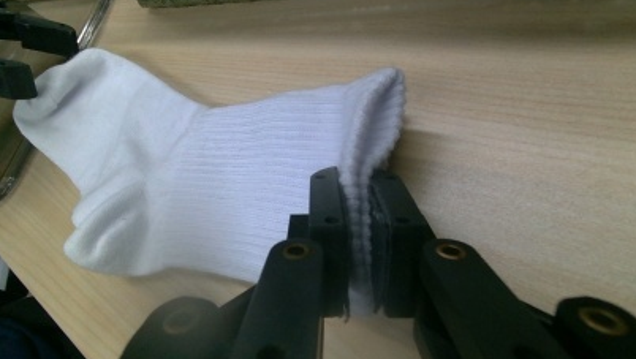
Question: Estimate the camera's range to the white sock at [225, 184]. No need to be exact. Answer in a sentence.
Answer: It's 13 centimetres away.

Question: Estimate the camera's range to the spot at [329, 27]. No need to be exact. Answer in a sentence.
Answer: It's 15 centimetres away.

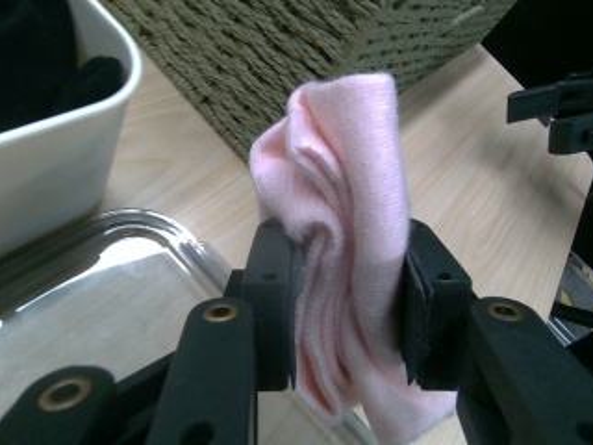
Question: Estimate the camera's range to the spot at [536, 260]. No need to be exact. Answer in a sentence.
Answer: It's 32 centimetres away.

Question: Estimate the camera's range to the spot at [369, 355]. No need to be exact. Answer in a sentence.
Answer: It's 10 centimetres away.

